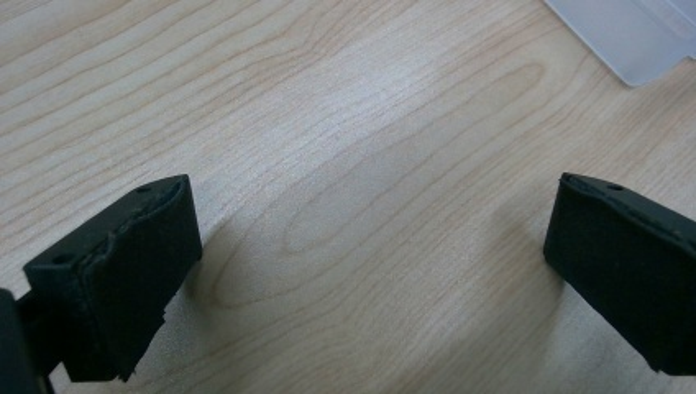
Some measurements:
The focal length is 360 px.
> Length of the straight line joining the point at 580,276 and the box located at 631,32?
roughly 10.1 cm
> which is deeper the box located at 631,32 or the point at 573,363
That's the box located at 631,32.
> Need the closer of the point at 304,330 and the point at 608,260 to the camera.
the point at 608,260
